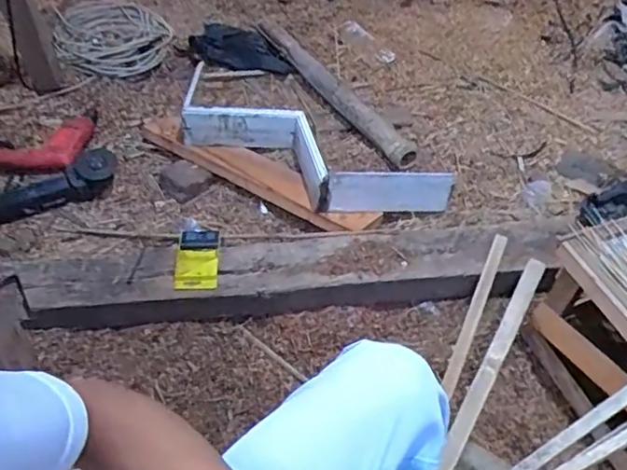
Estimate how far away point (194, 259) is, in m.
1.026
